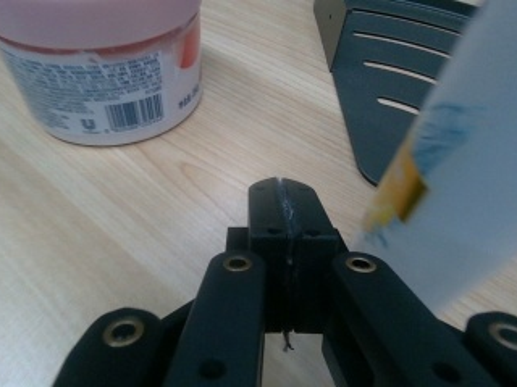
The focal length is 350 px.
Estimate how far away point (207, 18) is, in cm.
26.2
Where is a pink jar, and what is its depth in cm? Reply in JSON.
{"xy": [102, 55], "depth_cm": 13.5}
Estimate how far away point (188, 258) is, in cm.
13.4
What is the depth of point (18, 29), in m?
0.13
